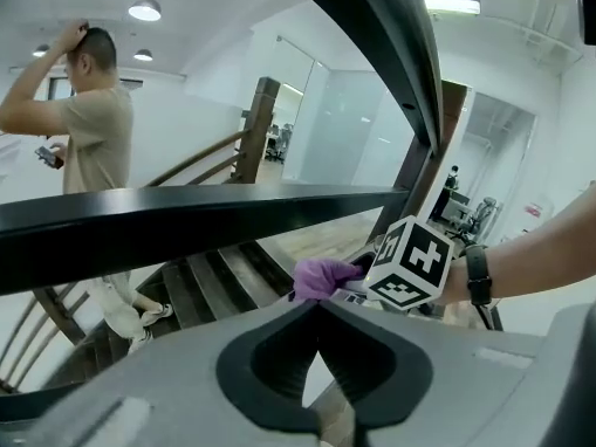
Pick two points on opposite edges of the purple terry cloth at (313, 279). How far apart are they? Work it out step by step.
Physical size ≈ 10.1 cm
Endpoints: (294, 279), (350, 279)
Size in pixels = 350 − 294 = 56 px
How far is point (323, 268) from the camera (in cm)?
30.3
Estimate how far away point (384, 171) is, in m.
2.481
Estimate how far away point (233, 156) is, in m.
1.436
